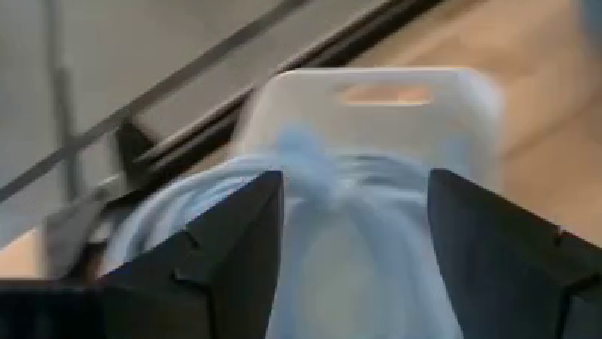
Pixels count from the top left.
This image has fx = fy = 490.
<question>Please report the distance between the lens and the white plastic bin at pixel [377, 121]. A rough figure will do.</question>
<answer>Around 30 centimetres</answer>
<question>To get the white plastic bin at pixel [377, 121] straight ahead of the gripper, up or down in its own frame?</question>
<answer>Down</answer>
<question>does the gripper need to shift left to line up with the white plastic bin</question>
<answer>No</answer>
